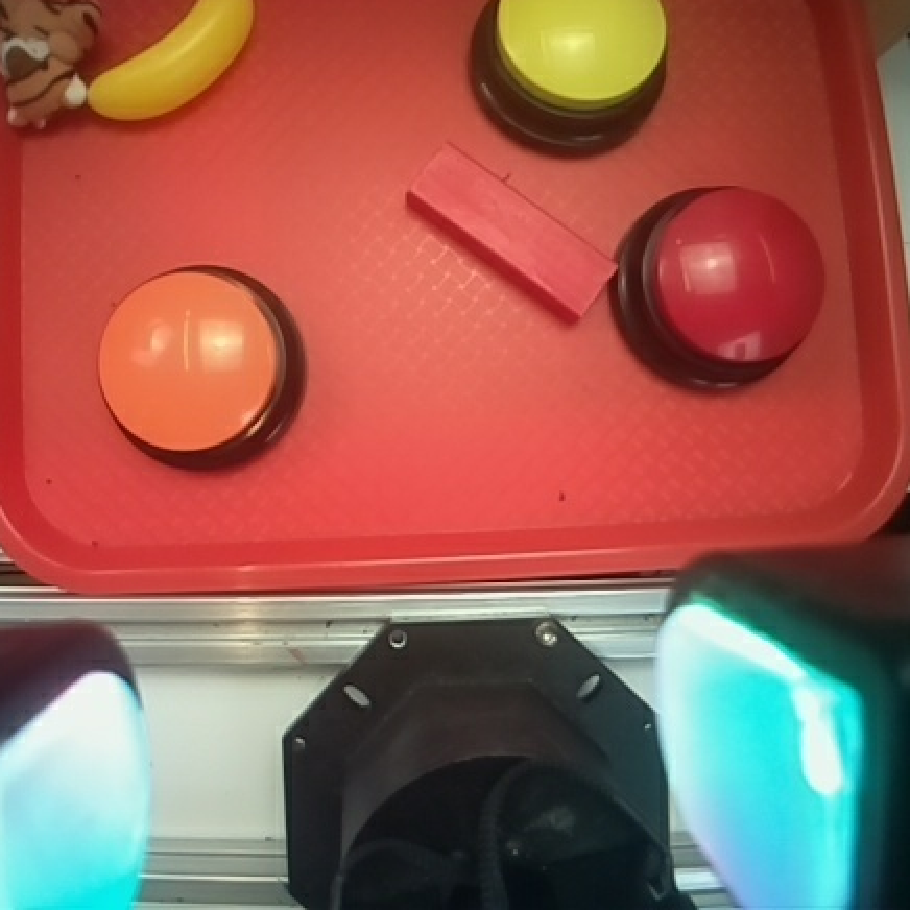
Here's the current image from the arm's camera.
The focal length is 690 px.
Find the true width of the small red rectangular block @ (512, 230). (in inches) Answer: 1.2 inches, roughly.
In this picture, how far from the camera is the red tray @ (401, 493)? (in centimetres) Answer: Looks like 29.8 centimetres.
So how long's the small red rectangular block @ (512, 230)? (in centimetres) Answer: I'd say 9.2 centimetres.
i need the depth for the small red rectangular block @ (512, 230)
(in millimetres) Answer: Estimated at 290 millimetres.
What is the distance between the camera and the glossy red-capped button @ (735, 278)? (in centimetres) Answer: It's roughly 27.0 centimetres from the lens.
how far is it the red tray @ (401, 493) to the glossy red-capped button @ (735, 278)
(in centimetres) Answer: About 16.2 centimetres.
